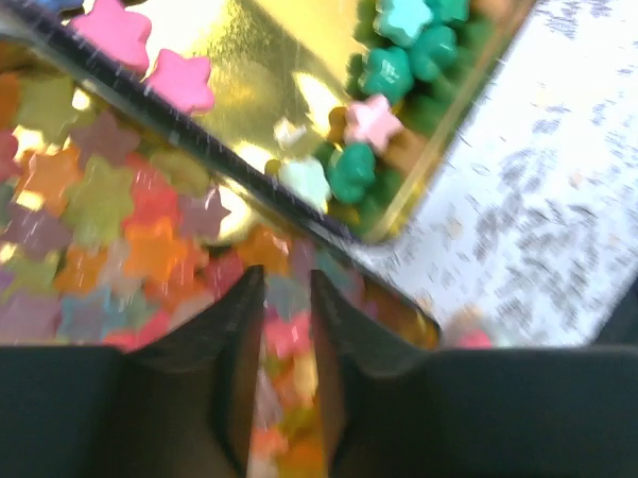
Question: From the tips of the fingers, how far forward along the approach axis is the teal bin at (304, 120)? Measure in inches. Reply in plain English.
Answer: I don't see any teal bin in this image.

